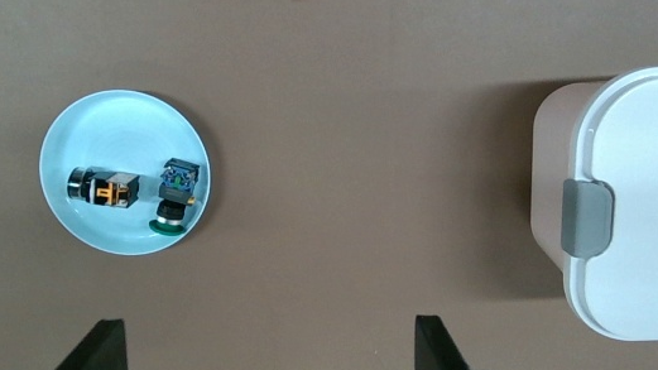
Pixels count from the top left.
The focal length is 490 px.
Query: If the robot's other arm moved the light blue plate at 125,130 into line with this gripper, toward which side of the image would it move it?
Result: Right
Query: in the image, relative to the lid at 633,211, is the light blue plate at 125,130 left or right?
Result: Left
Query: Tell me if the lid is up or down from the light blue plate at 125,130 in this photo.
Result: Down
